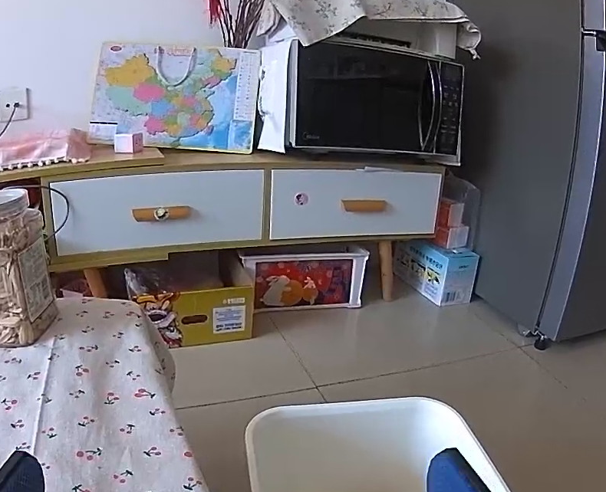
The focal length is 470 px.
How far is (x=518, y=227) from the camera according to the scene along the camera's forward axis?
1197 mm

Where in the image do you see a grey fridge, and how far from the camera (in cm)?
(591, 93), 92.7 cm

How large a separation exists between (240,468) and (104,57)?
40.63 inches

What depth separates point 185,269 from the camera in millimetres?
1175

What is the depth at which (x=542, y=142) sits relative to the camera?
1.09m

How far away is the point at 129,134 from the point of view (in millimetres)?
1021

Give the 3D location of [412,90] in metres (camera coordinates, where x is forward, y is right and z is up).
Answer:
(1.085, 0.268, 0.379)

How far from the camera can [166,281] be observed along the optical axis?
1.10 metres

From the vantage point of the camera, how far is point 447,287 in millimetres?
1337

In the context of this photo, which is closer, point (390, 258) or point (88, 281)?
point (88, 281)

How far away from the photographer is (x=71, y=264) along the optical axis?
955mm

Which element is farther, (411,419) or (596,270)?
(596,270)

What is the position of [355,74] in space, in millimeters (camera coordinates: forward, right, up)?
(1018, 125, 388)

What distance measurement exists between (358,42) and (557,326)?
0.83m

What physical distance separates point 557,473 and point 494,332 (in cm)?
54.1

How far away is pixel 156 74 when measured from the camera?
3.672ft

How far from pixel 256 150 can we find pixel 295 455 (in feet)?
2.82

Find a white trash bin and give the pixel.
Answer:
[361,431]
